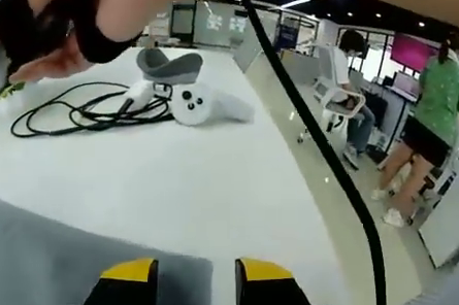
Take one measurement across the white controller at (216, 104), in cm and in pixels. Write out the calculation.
True size ≈ 12.8 cm
Edge pixels: (170, 104), (248, 104)
Size in pixels = 248 − 170 = 78 px
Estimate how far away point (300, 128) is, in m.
2.406
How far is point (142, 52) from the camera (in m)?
0.491
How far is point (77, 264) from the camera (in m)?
0.126
